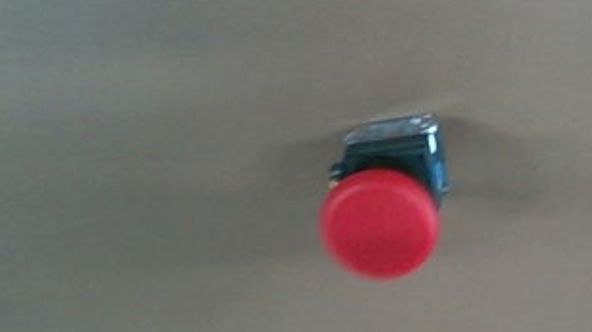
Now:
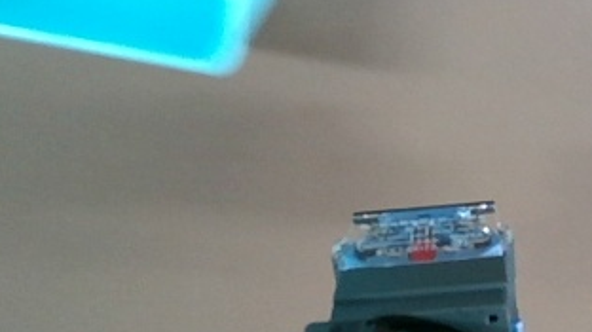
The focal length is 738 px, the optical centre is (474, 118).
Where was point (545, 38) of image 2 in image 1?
out of view
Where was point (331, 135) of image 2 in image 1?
[98, 53]
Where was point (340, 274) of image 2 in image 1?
moved
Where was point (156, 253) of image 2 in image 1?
out of view
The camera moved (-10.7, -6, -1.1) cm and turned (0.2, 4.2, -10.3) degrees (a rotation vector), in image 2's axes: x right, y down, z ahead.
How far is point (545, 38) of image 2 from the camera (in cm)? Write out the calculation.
Match in image 1: out of view, so can't triangulate
Depth by eye ≈ 28.3 cm
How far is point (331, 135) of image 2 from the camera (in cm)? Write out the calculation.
Match in image 1: (98, 53)
Lens distortion: small
Corrected for the turn = (98, 53) rotated by (-0.2, -4.2, 10.3) degrees = (46, -21)
Disparity in x = 46 - 331 = -285 px
Pixels from centre = 46 - 474 = -428 px
Depth = (focal length · move right - pixels from centre · move ahead) / disparity = (738 · (-10.7) - (-428) · (-1.1)) / (-285) = (-7896.6 - 470.8) / (-285) = -8367.4 / (-285) = 29.4 cm
